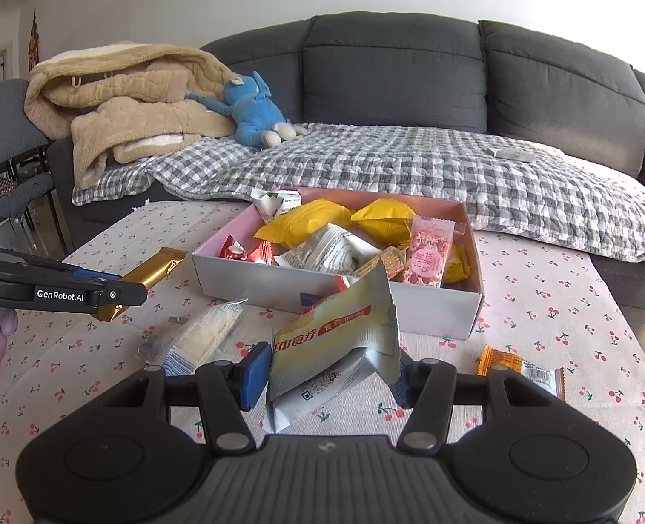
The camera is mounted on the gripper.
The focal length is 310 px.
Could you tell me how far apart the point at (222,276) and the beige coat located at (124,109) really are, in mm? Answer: 745 mm.
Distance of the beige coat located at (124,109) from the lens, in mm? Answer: 671 mm.
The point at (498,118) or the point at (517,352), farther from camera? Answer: The point at (498,118).
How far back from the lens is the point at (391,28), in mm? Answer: 778 mm.
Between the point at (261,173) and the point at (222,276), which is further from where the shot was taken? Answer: The point at (261,173).
